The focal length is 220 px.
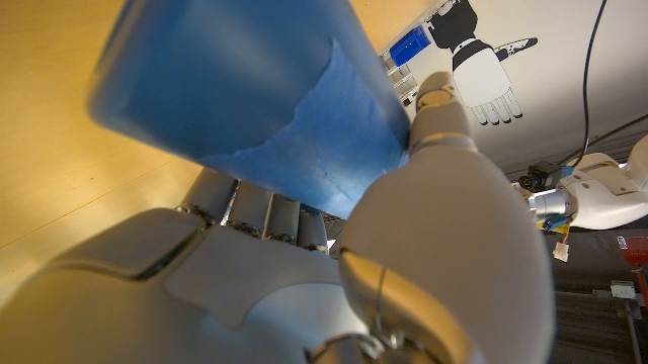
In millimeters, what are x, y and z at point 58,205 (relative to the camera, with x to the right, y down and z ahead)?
(-416, 27, 356)

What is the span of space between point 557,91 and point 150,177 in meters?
4.209

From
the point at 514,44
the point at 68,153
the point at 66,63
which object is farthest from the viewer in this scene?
the point at 514,44

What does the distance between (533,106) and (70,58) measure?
4283 mm

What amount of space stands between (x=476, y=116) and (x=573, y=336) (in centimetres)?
271.5

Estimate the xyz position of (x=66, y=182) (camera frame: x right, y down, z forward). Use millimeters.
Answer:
(-355, -6, 314)

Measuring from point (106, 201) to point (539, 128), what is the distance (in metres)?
4.442

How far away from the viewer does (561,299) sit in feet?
7.208

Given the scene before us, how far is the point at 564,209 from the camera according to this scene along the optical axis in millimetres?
298

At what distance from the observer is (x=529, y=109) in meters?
3.071

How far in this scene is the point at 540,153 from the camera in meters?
3.228

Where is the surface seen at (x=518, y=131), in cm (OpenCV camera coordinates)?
(290.4, -74.9, 327.4)

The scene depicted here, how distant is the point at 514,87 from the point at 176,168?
159.48 inches

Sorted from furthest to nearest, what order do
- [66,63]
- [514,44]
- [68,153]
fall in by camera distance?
[514,44]
[68,153]
[66,63]

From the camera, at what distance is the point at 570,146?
116.93 inches

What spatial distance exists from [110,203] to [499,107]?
4268 millimetres

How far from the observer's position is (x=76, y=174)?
310mm

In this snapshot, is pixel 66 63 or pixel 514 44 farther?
pixel 514 44

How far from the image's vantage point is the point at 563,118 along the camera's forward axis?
289.4 cm

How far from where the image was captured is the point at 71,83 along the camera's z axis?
0.600 feet

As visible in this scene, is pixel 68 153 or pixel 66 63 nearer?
pixel 66 63

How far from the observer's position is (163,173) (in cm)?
55.7
